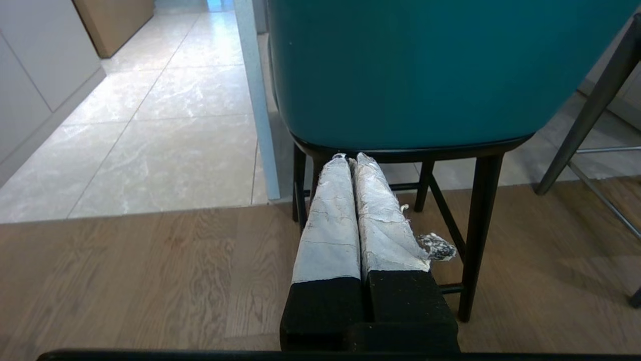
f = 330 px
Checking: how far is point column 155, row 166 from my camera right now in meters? 1.254 m.
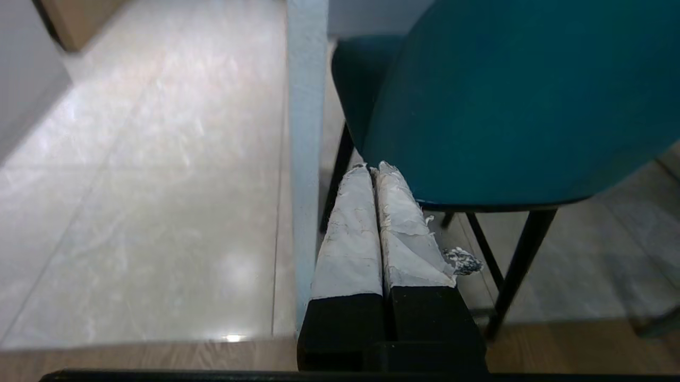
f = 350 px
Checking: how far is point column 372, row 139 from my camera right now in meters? 0.427 m.
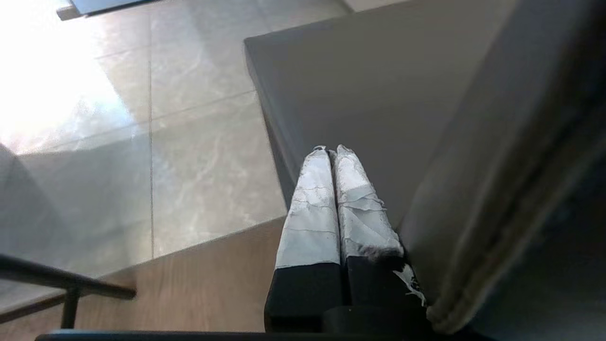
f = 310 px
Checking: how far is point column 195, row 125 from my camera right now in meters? 1.162 m.
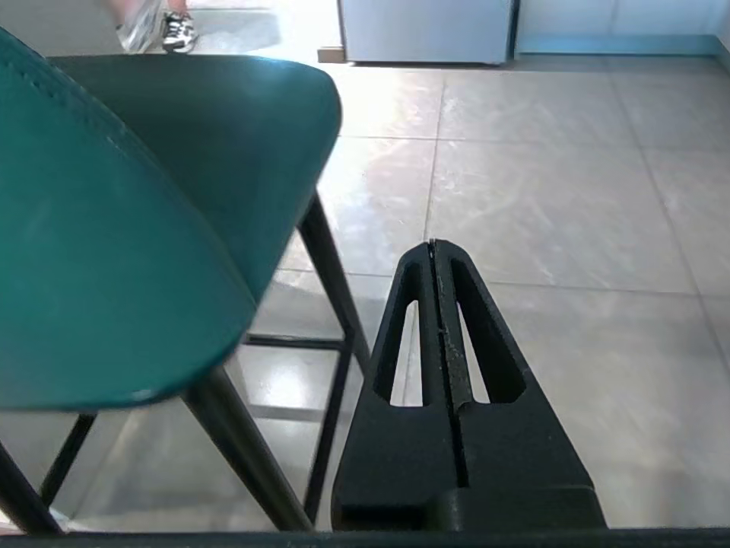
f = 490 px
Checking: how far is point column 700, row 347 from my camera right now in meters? 0.917 m.
